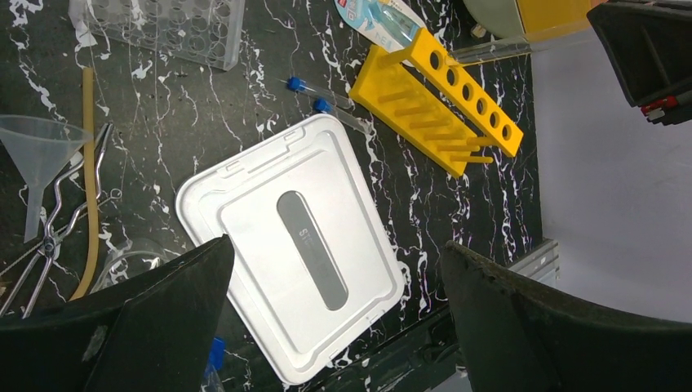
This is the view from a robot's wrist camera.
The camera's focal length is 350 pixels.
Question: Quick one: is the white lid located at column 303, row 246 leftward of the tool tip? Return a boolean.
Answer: true

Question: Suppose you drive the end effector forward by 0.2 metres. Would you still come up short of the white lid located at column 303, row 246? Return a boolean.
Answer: false

